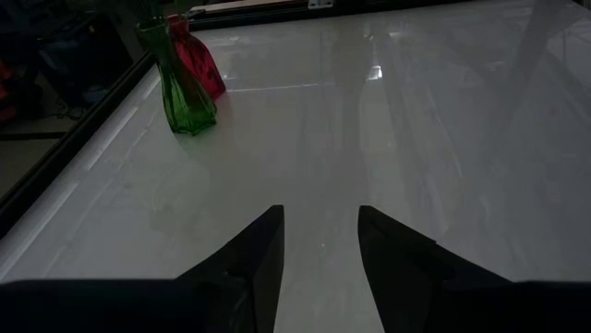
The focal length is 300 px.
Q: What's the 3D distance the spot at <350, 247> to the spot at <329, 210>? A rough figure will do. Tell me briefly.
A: The spot at <350, 247> and the spot at <329, 210> are 4 cm apart.
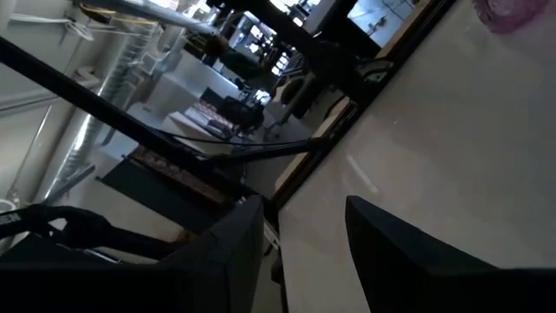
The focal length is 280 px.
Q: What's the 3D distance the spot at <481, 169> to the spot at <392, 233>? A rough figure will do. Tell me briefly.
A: The spot at <481, 169> and the spot at <392, 233> are 30 cm apart.
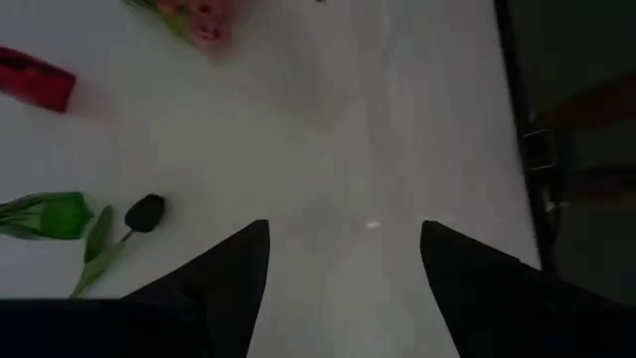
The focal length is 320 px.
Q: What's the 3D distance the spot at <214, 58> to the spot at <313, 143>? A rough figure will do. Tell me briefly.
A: The spot at <214, 58> and the spot at <313, 143> are 17 cm apart.
